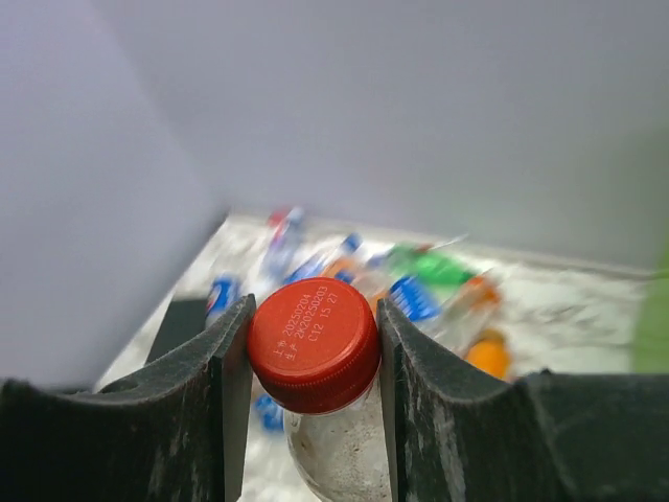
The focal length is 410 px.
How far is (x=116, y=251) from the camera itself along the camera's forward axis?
0.83 meters

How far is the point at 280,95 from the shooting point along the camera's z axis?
0.72 m

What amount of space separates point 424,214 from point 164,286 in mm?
615

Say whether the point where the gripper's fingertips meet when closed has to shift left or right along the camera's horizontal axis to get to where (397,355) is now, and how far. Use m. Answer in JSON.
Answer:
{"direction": "right", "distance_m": 0.021}

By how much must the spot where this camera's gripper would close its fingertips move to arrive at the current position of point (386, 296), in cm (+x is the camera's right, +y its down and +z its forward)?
(8.5, 5.0, 52.6)

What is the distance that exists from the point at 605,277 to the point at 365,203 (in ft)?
1.46

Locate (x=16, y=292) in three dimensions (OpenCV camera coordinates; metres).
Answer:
(-0.542, 0.064, 0.681)

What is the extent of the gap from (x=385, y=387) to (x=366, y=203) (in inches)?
28.37

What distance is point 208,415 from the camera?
0.09m

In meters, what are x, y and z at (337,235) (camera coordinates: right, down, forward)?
(-0.002, -0.040, 0.895)

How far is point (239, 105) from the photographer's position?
0.78 metres

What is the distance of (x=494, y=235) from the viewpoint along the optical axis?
0.76 meters

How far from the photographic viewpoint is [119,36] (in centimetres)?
76.7

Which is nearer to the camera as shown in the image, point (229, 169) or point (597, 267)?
point (597, 267)

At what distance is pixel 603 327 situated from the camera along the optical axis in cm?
61.7

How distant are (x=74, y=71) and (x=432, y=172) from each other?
0.65 meters

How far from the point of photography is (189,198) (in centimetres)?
98.9

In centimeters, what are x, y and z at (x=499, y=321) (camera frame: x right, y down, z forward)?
(26.4, 11.0, 66.8)

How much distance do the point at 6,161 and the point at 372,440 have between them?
76.7 centimetres

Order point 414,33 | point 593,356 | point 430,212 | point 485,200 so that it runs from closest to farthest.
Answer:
point 414,33, point 593,356, point 485,200, point 430,212

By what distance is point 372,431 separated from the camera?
5.64 inches

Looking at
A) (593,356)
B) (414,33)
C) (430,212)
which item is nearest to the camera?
(414,33)

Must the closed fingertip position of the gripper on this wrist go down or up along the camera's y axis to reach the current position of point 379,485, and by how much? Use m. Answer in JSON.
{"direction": "down", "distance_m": 0.063}

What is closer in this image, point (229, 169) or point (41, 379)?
point (41, 379)

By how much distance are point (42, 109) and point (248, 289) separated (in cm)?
47.6

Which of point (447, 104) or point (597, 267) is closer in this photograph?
point (447, 104)

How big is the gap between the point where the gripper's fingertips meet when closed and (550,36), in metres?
0.51
